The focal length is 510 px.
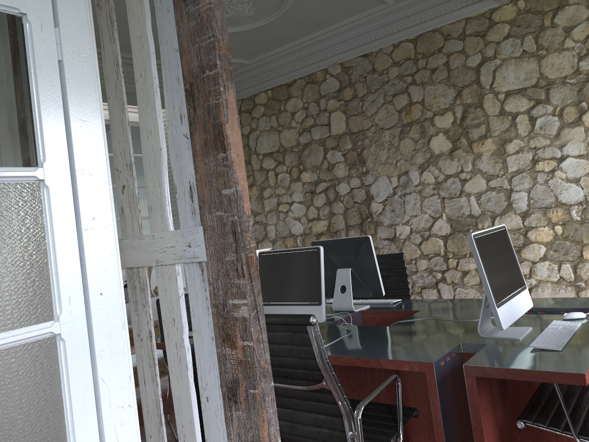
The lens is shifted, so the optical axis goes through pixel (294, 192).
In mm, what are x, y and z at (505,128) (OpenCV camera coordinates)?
(1600, -488, 3856)

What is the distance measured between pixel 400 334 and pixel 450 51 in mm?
2505

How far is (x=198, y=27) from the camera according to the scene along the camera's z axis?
170 centimetres

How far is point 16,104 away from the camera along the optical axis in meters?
1.42

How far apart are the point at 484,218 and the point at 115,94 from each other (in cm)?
300

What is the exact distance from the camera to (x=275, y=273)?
303 centimetres

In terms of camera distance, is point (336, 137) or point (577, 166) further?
point (336, 137)

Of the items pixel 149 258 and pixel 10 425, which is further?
pixel 149 258

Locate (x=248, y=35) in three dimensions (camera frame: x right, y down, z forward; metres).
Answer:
(-0.39, -1.34, 4.37)

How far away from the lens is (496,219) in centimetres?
392

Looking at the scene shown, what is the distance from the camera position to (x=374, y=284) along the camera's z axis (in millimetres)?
3351

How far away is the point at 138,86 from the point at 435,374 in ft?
5.33

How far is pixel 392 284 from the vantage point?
392 cm

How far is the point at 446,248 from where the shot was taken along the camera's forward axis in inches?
165

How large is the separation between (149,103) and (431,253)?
3.03 meters

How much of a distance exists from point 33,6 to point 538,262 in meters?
3.57

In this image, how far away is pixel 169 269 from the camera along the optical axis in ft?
6.08

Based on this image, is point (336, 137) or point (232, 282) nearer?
point (232, 282)

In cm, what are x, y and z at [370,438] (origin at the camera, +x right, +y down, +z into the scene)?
(31, 101, 209)

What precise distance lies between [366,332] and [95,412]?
1.58 meters

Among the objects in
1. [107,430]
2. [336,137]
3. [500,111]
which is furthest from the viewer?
[336,137]

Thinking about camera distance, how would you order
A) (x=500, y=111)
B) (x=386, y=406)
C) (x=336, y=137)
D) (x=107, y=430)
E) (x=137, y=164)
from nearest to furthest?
(x=107, y=430)
(x=386, y=406)
(x=500, y=111)
(x=336, y=137)
(x=137, y=164)

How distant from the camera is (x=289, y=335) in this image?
1.97m
